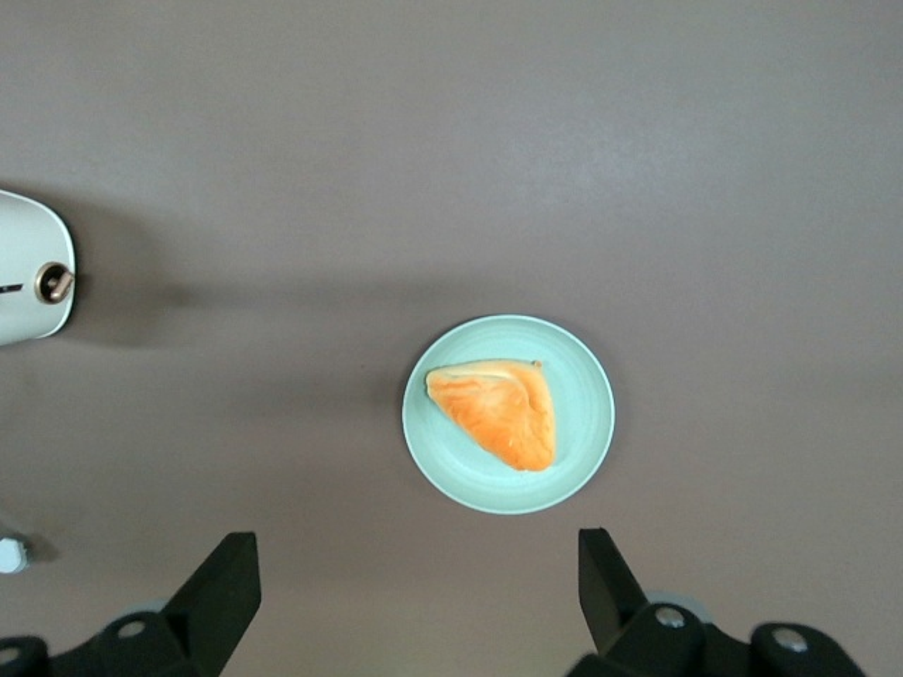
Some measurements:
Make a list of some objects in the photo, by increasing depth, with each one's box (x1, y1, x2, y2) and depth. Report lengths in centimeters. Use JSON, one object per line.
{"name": "white toaster", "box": [0, 190, 75, 346], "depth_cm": 47.3}
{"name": "bread slice", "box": [426, 360, 556, 471], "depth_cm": 48.6}
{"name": "light blue plate", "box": [402, 315, 615, 515], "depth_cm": 53.8}

